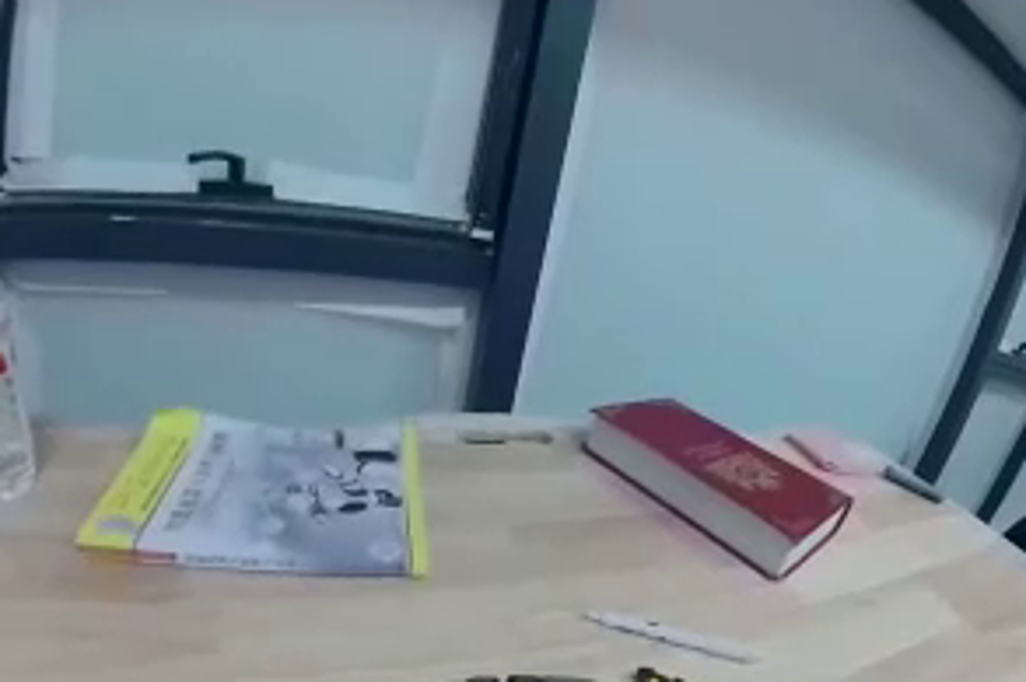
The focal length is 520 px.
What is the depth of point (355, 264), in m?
0.842
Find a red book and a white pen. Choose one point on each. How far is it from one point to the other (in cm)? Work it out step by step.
Red book: at (761, 508), depth ~ 47.2 cm
White pen: at (607, 620), depth ~ 37.5 cm
Offset across the image ~ 18.4 cm
Depth offset = 47.2 - 37.5 = 9.7 cm
Total distance = sqrt(offset across the image**2 + depth offset**2) = sqrt(18.4**2 + 9.7**2) = 20.8 cm
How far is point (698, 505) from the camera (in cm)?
51.3
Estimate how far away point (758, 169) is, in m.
1.017
